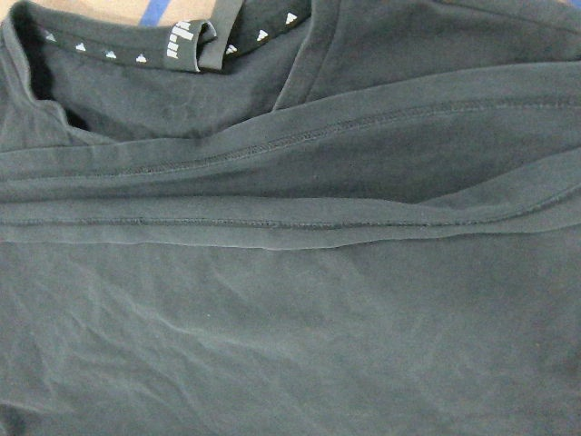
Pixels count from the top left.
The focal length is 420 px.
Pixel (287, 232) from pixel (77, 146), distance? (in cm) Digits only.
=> 15.1
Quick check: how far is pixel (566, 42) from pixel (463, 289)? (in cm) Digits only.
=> 13.7
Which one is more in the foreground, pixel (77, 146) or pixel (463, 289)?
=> pixel (463, 289)
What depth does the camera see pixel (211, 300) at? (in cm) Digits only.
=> 29.0
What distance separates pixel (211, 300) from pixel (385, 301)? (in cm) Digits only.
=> 11.8
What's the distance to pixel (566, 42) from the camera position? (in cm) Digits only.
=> 20.6
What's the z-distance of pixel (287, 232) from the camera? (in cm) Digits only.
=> 25.1
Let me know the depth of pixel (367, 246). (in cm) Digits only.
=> 24.7
